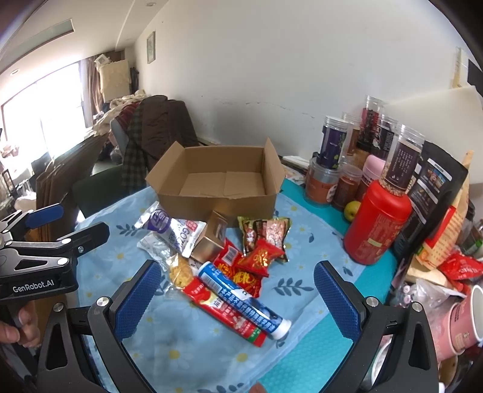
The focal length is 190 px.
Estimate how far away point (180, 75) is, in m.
1.108
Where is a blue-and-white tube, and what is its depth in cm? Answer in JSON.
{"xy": [269, 321], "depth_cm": 20.2}
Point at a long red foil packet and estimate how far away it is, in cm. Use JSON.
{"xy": [203, 298], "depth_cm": 23.3}
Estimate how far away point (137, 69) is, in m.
1.945
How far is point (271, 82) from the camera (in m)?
0.615
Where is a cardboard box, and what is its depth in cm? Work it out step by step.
Position in the image: (210, 243)
Opposite edges: (201, 234), (224, 245)
Apparent size = √((224 - 201)² + (245 - 234)²) = 25 px
Actual size ≈ 3.8 cm
Depth = focal length · actual size / apparent size = 190 · 3.8 / 25 = 28.9 cm
